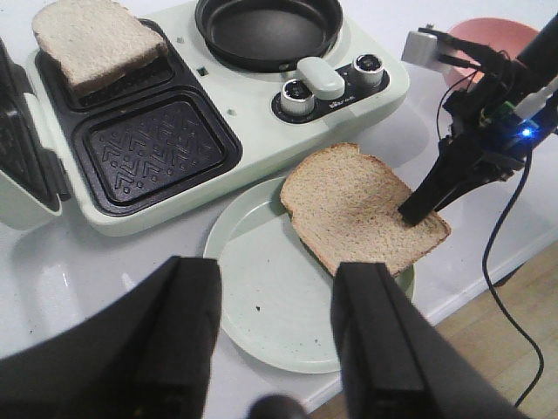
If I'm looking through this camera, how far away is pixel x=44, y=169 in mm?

Pixel x=44, y=169 sits about 337 mm away.

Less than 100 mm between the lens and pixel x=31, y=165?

No.

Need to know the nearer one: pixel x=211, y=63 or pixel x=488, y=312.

Pixel x=211, y=63 is the nearer one.

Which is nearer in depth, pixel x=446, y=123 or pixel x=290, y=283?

Pixel x=290, y=283 is in front.

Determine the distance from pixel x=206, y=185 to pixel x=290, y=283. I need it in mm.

Somewhere around 114 mm.

